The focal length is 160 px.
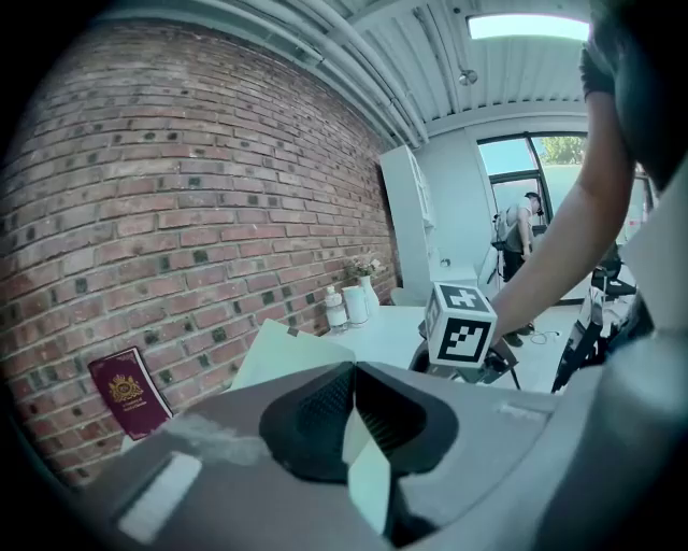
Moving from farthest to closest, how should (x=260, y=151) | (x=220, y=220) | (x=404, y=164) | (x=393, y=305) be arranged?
(x=404, y=164) → (x=393, y=305) → (x=260, y=151) → (x=220, y=220)

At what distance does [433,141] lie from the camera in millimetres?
1758

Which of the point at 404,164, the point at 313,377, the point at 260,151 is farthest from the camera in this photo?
the point at 404,164

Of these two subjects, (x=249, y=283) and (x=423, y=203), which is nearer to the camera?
(x=249, y=283)

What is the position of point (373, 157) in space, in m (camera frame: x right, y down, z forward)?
(0.225, -1.103, 1.257)

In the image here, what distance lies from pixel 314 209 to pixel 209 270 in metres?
0.505

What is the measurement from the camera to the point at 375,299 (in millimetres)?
803

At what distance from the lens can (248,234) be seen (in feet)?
1.573

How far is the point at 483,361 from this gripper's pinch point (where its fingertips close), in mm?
154

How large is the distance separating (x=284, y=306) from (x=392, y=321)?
45.0 cm

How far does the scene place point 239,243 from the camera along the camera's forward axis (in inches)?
17.89

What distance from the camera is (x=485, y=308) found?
0.470 ft

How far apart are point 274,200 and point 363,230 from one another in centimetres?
60.9

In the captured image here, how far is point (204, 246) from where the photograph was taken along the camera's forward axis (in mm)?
371

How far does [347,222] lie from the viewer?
2.949 ft

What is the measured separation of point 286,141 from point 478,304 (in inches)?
34.98

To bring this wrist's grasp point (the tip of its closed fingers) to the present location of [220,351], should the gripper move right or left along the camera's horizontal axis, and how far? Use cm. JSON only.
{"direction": "left", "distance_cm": 38.5}

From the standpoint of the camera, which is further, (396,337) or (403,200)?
(403,200)

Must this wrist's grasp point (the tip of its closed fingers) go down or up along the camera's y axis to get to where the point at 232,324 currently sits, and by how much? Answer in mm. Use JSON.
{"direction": "down", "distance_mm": 83}

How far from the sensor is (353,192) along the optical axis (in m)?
0.964

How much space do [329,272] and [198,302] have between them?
535 millimetres

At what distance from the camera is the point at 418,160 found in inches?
76.46

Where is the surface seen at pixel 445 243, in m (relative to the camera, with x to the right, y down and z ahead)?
(1.337, -0.497, 2.024)

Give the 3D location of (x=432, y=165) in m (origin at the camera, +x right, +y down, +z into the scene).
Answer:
(1.185, -1.617, 1.862)

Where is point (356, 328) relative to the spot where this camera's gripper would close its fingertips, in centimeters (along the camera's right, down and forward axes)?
(2.6, 15.8, 57.3)

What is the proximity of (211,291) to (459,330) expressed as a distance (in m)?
0.560

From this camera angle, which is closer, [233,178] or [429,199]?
[233,178]
